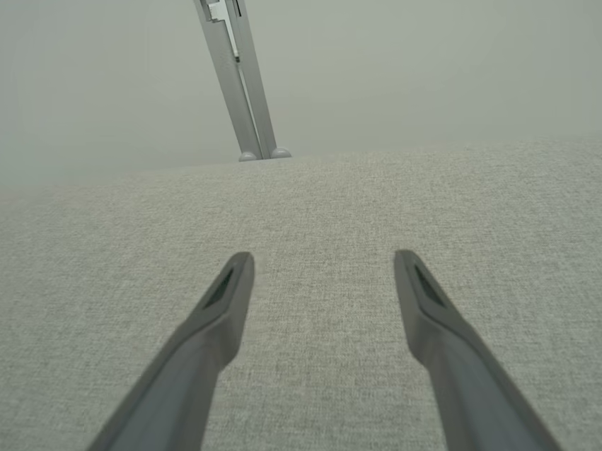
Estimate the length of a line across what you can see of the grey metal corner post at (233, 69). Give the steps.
Actual size: about 7.5 cm
Endpoints: (216, 74), (257, 63)
Size in pixels = sqrt((257 - 216)^2 + (74 - 63)^2) = 42 px
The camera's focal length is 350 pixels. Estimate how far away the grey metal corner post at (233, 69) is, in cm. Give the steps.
Distance = focal length * actual size / size in pixels = 350 * 7.5 / 42 = 62.5 cm
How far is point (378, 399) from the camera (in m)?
0.139
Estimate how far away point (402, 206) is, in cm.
24.0
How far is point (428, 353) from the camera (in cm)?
8.2
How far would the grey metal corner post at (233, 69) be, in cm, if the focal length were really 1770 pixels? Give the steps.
Distance = focal length * actual size / size in pixels = 1770 * 7.5 / 42 = 316.1 cm
